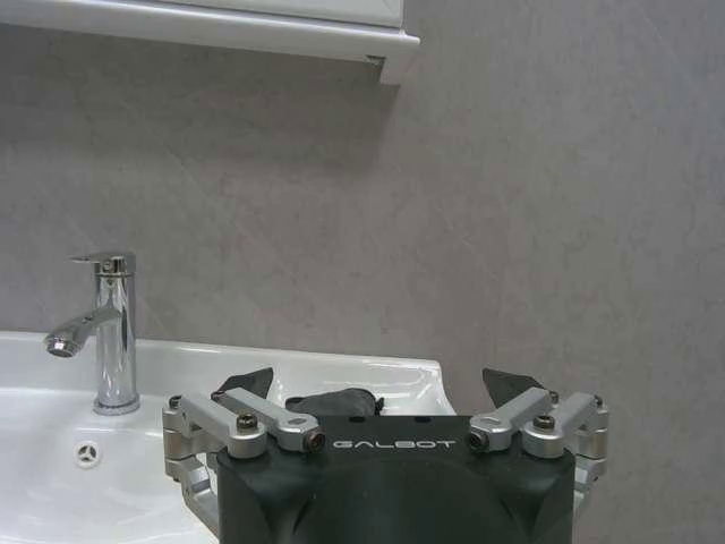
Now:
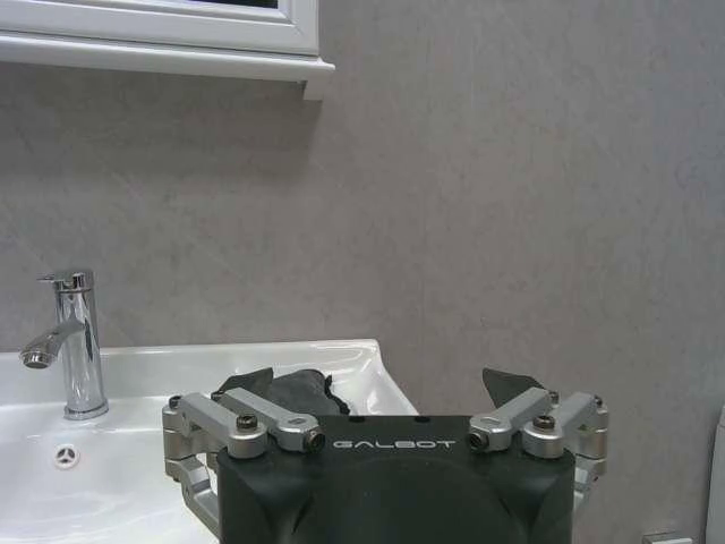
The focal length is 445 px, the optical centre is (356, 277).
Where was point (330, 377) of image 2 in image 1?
[381, 401]
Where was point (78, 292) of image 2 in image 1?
[118, 278]
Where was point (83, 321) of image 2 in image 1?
[120, 309]
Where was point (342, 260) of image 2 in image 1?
[408, 267]
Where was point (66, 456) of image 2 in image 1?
[87, 454]
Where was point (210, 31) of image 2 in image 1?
out of view
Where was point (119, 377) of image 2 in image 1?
[155, 373]
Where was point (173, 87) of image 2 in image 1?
[240, 64]
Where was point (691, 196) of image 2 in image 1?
out of view
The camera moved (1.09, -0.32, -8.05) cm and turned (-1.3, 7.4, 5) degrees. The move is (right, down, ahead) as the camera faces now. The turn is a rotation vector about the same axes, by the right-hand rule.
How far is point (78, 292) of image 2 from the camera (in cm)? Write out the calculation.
In image 1: (118, 278)
Lens distortion: small
Without the rotation = (118, 278) rotated by (1.3, -7.4, -5) degrees = (39, 293)
Disparity in x = 39 - 78 = -39 px
Pixels from centre = 39 - 356 = -317 px
Depth = (focal length * move right - pixels from centre * move ahead) / disparity = (445 * 1.09 - (-317) * (-8.05)) / (-39) = (485.05 - 2551.85) / (-39) = -2066.8 / (-39) = 53.0 cm
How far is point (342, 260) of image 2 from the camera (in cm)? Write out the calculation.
In image 1: (408, 267)
Lens distortion: small
Without the rotation = (408, 267) rotated by (1.3, -7.4, -5) degrees = (349, 255)
Disparity in x = 349 - 342 = 7 px, too small to triangulate
Depth by eye ≈ 68.4 cm
